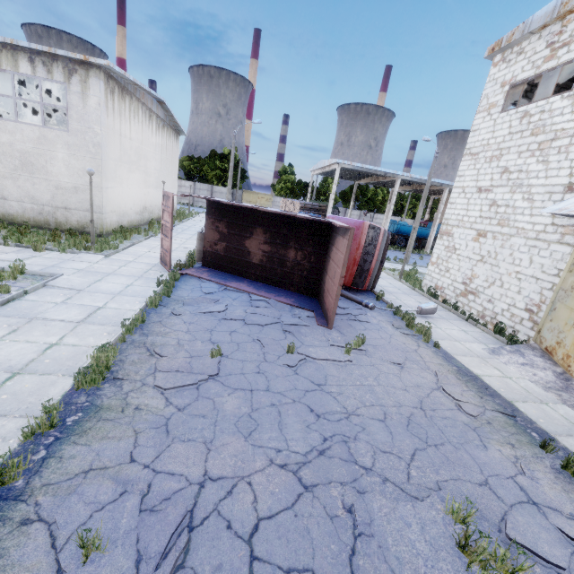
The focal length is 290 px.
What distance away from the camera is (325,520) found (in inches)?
136

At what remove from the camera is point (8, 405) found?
4.29m

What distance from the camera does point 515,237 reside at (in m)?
10.7

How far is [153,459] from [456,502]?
394 cm

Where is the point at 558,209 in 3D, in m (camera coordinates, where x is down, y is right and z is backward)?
(-2.16, 7.56, -8.00)

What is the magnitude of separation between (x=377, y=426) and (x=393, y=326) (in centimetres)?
541

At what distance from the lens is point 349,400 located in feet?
18.8

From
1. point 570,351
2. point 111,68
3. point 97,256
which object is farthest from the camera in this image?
point 111,68

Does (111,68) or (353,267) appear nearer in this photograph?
(353,267)

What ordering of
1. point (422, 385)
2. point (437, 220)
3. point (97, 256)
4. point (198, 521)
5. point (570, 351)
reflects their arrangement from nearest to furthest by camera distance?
1. point (198, 521)
2. point (422, 385)
3. point (570, 351)
4. point (97, 256)
5. point (437, 220)

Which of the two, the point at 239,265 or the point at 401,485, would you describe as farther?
the point at 239,265

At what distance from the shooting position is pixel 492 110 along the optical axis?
40.9ft

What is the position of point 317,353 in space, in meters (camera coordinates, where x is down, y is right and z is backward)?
(1.67, 0.75, -7.19)

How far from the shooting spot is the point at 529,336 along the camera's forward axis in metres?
9.80

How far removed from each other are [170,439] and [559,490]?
5.94 m

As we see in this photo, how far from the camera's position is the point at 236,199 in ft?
166

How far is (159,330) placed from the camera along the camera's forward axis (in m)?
7.11

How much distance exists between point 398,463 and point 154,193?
24536mm

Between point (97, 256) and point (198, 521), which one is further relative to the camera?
point (97, 256)

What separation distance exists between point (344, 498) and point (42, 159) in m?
18.6

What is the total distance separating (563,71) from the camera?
1280 centimetres

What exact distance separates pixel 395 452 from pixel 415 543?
4.46ft

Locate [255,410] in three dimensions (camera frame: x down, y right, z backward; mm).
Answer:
(2164, -559, -5035)
